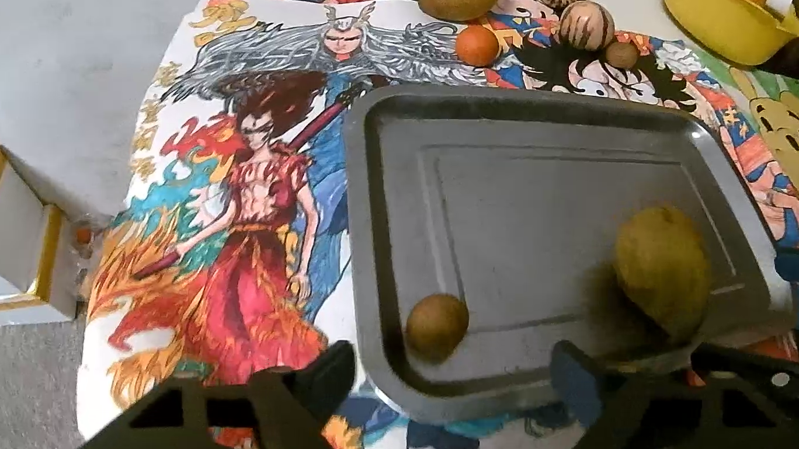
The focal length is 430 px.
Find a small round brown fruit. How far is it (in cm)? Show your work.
Location: (436, 326)
Edge pixels: (411, 310), (459, 342)
Size in pixels = √((459 - 411)² + (342 - 310)²) = 58 px
Real size ≈ 2.6 cm
Distance from the camera = focal length × real size / size in pixels = 430 × 2.6 / 58 = 19.3 cm
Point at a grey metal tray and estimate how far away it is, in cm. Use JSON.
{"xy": [507, 130], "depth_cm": 28.6}
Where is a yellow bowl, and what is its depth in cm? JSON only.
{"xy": [724, 13], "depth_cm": 36.2}
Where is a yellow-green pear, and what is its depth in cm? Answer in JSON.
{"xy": [662, 272], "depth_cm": 19.8}
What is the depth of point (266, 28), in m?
0.292
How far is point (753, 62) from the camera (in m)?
0.408
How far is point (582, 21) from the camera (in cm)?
33.2
